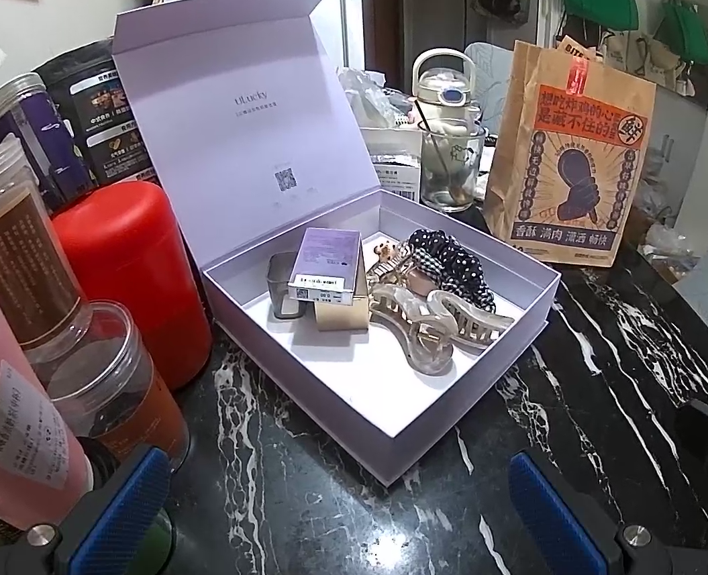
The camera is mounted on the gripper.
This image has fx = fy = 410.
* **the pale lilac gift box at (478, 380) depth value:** 27 cm
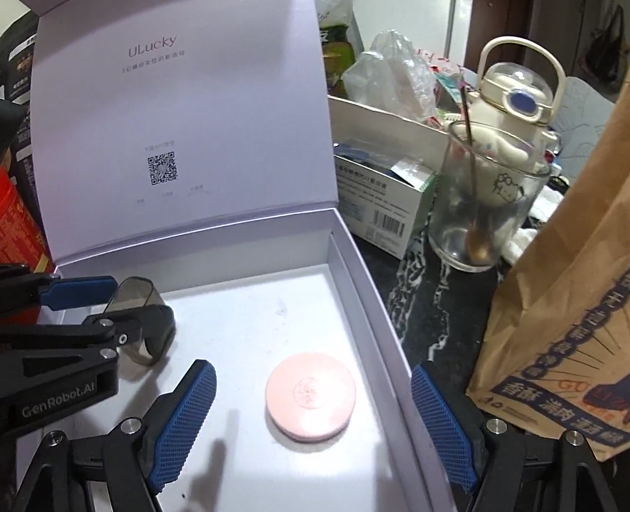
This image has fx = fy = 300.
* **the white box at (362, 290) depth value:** 17 cm
